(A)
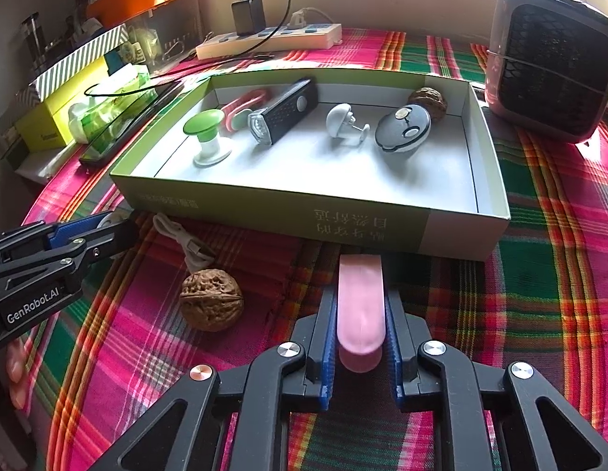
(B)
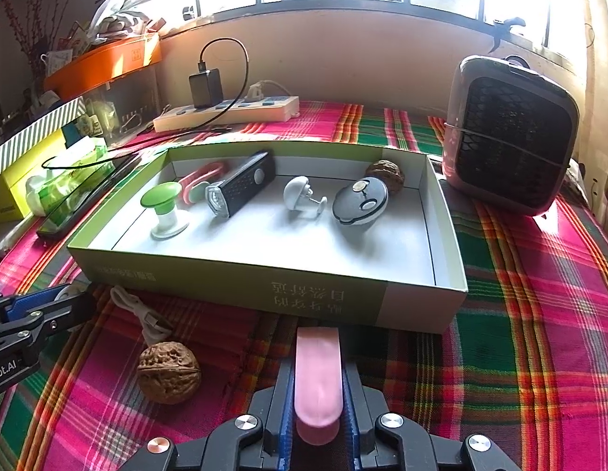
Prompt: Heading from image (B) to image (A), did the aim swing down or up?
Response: down

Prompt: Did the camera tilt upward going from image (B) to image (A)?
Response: no

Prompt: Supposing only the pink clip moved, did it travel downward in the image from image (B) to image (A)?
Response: no

